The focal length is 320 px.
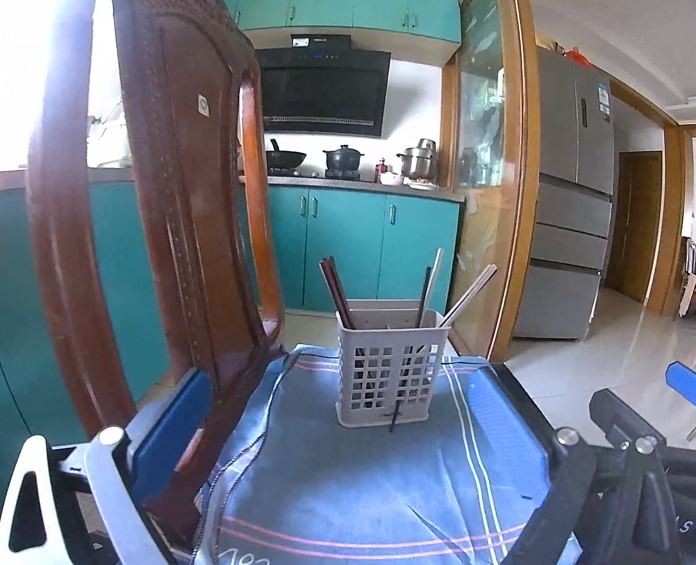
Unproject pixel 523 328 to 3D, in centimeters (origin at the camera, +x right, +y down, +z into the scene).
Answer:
(107.7, 27.9, 171.1)

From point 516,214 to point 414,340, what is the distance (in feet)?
3.135

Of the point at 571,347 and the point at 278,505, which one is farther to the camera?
the point at 571,347

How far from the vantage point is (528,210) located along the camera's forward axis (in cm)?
124.4

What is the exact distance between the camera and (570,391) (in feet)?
3.984

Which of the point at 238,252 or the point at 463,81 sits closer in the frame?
the point at 238,252

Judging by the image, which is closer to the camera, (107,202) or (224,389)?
(224,389)

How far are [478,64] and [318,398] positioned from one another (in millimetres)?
1871

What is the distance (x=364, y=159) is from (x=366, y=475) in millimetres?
2049

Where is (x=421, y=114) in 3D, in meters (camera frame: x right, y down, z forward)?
(0.543, -1.216, 2.028)

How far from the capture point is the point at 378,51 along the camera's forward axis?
5.041 ft

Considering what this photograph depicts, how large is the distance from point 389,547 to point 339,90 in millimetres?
2149

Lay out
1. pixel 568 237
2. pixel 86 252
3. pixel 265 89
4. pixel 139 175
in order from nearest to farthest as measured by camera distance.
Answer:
pixel 86 252 < pixel 139 175 < pixel 568 237 < pixel 265 89

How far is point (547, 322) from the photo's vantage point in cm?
169.6

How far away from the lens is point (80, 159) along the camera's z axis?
0.409 feet

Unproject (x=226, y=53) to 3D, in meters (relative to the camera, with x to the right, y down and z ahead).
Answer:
(-0.165, -0.316, 0.329)

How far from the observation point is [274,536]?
0.229 m

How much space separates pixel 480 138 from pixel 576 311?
1259 mm

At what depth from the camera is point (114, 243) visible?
27.43 inches

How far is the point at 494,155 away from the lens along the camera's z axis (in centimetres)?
129.7

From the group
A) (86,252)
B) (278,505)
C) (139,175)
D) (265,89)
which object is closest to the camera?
(86,252)

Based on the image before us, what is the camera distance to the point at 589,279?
1.609 metres

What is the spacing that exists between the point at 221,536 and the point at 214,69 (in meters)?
0.519
